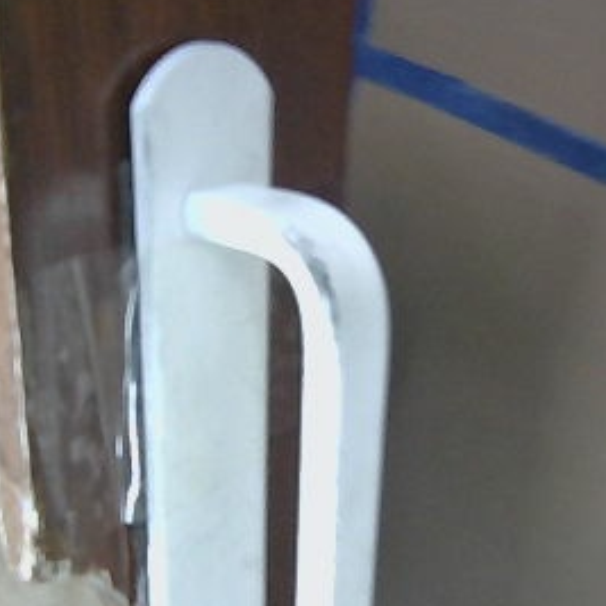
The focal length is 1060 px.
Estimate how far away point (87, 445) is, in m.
0.162
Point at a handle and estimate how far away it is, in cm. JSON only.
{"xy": [212, 219], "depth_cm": 15.7}
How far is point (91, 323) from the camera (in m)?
0.156
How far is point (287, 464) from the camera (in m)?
0.192
